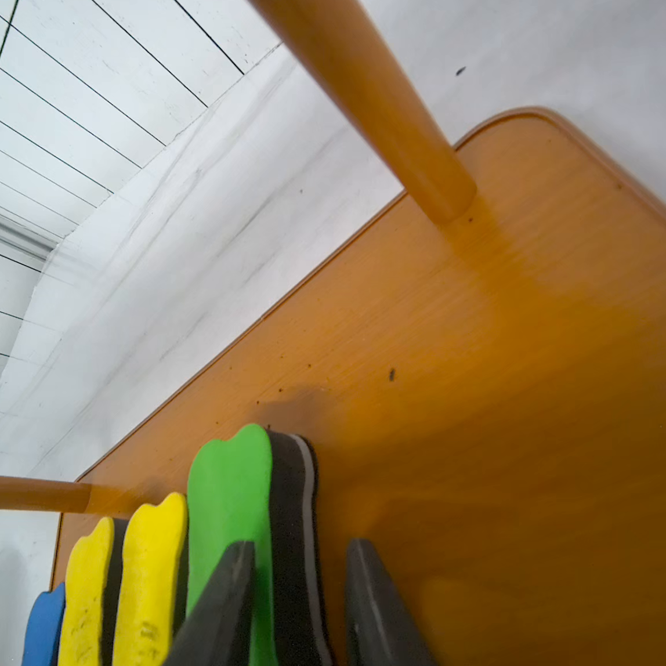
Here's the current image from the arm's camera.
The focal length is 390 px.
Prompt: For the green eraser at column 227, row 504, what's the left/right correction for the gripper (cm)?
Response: 2.1 cm to the left.

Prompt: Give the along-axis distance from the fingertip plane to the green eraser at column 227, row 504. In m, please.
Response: 0.014 m or so.

